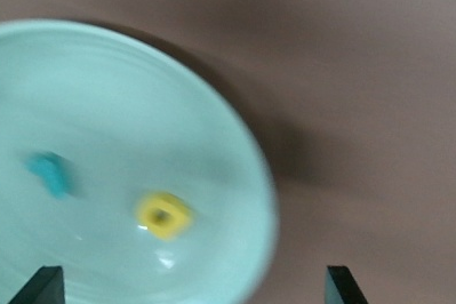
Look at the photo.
1. What does the teal letter measure lengthwise, in metres? Digits only.
0.028
2. The teal letter: how wide, in metres? Digits only.
0.014
3. How far is the green plate from me, looking through this camera, in metres? Digits only.
0.224
